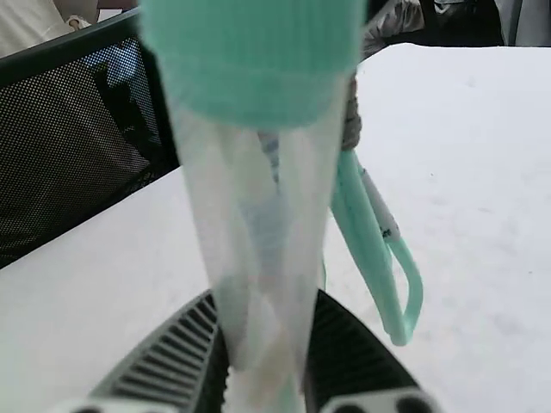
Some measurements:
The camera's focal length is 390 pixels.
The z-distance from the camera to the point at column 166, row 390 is 8.1 centimeters.
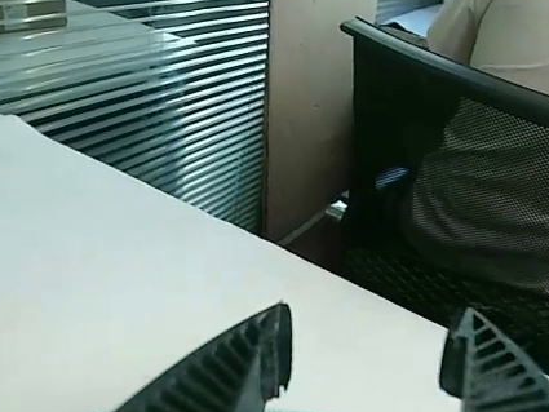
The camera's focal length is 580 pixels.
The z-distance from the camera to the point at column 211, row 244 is 59.6 centimeters.
